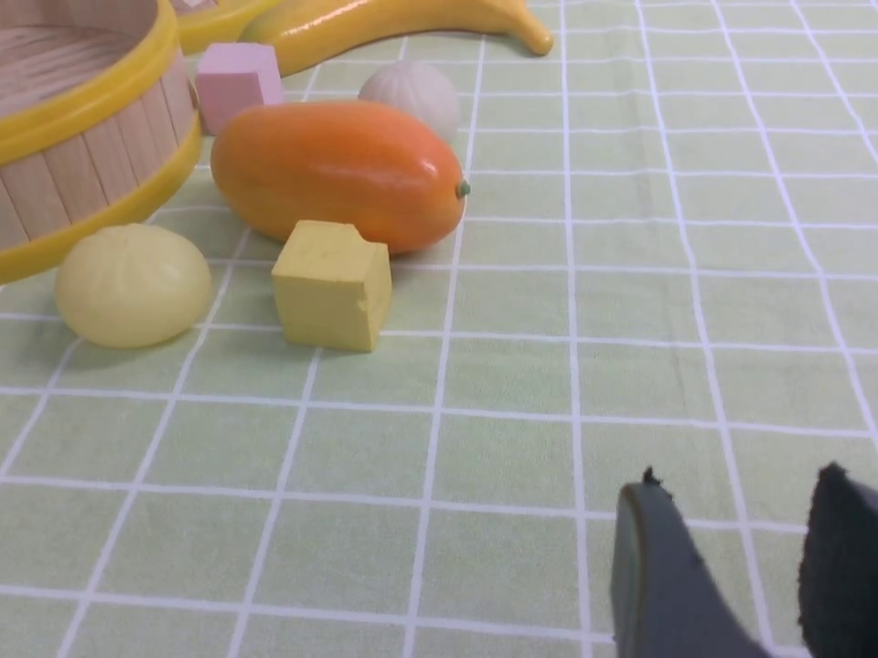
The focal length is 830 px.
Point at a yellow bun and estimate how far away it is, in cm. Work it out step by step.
Location: (132, 289)
Edge pixels: (55, 294), (210, 277)
Size in pixels = sqrt((210 - 55)^2 + (294 - 277)^2) = 156 px
Actual size: about 5.7 cm
Distance from the camera = focal length * actual size / size in pixels = 830 * 5.7 / 156 = 30.3 cm
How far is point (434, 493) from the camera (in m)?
0.265
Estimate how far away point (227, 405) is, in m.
0.300
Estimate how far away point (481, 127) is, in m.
0.414
